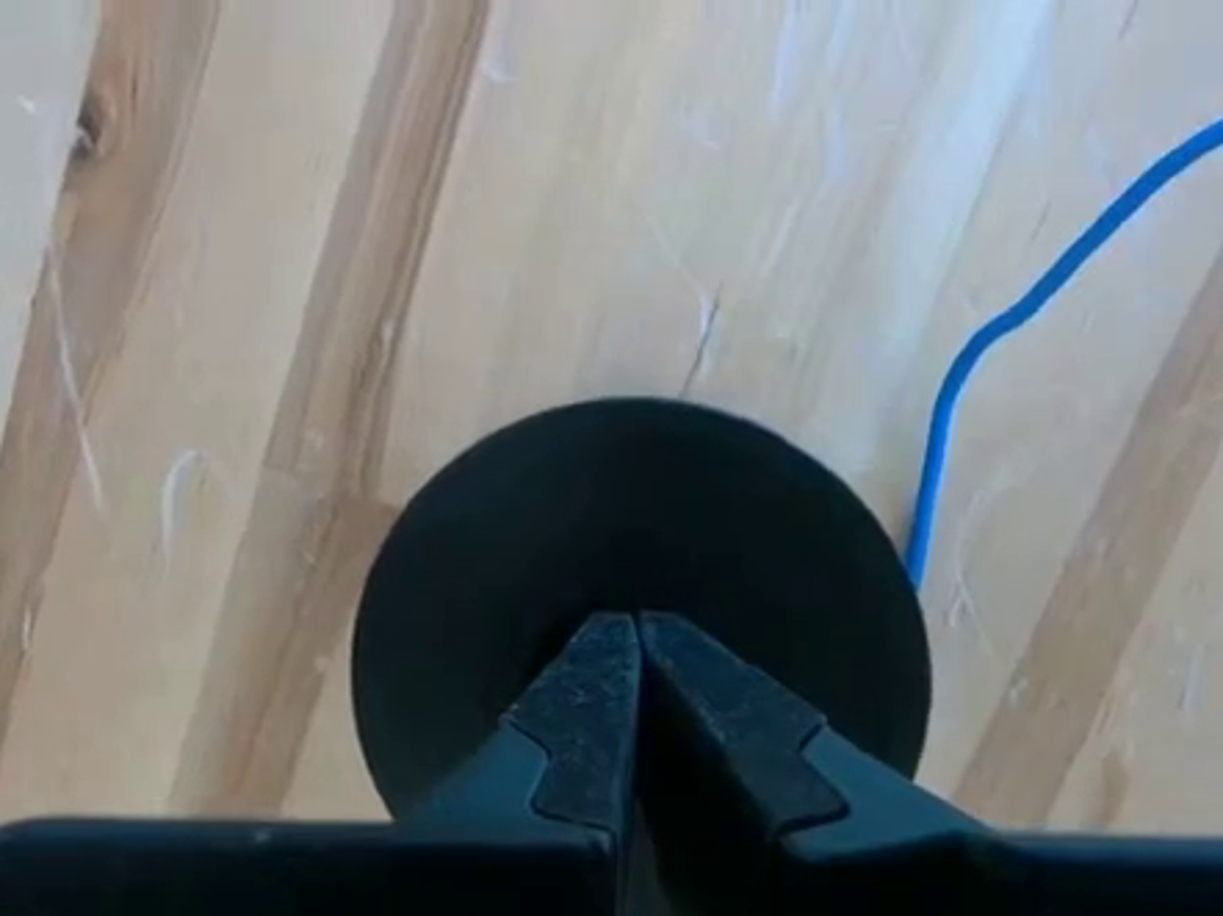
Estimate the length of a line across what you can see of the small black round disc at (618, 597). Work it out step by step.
Actual size ≈ 7.6 cm
Endpoints: (358, 619), (906, 574)
Size in pixels = √((906 - 358)² + (619 - 574)²) = 550 px
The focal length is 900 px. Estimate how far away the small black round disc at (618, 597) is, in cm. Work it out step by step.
Depth = focal length × actual size / size in pixels = 900 × 7.6 / 550 = 12.4 cm
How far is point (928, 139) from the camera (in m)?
0.12
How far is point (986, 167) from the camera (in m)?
0.12
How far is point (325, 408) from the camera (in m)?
0.14
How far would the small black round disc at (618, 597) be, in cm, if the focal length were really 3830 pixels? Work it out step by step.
Depth = focal length × actual size / size in pixels = 3830 × 7.6 / 550 = 52.9 cm
